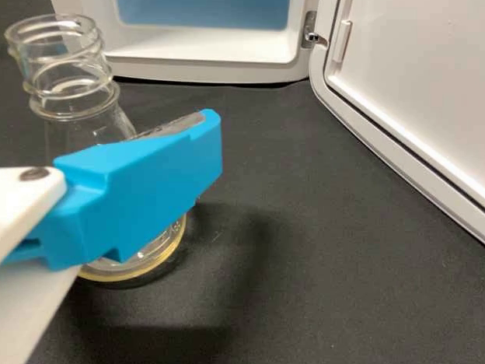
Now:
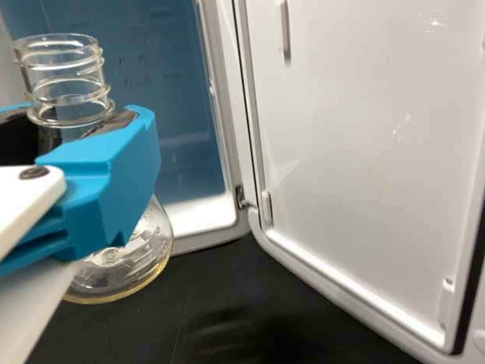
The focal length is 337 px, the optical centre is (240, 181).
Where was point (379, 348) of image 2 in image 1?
[429, 215]
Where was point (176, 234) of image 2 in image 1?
[222, 59]
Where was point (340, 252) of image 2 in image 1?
[424, 104]
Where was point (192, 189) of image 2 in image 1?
[246, 18]
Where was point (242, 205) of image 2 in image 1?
[309, 37]
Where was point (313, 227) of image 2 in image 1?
[399, 70]
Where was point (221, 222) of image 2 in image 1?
[276, 58]
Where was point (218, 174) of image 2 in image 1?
[280, 9]
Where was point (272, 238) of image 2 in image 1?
[334, 83]
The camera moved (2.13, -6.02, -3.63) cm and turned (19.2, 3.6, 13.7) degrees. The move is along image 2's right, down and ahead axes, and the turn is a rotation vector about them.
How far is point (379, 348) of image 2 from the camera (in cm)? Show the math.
Match in image 1: (429, 215)
Lens distortion: small
Corrected for the turn = (429, 215) rotated by (-19.2, -3.6, -13.7) degrees = (431, 286)
Parallax in y = 286 - 348 = -62 px
Pixels from centre = 286 - 181 = 105 px
Depth = (focal length * move down - pixels from centre * move ahead) / parallax = (337 * (-6.02) - 105 * (-3.63)) / (-62) = (-2028.74 - (-381.15)) / (-62) = -1647.59 / (-62) = 26.6 cm
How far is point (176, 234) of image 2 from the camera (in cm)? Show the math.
Match in image 1: (222, 59)
Lens distortion: small
Corrected for the turn = (222, 59) rotated by (-19.2, -3.6, -13.7) degrees = (188, 185)
Parallax in y = 185 - 234 = -49 px
Pixels from centre = 185 - 181 = 4 px
Depth = (focal length * move down - pixels from centre * move ahead) / parallax = (337 * (-6.02) - 4 * (-3.63)) / (-49) = (-2028.74 - (-14.52)) / (-49) = -2014.22 / (-49) = 41.1 cm
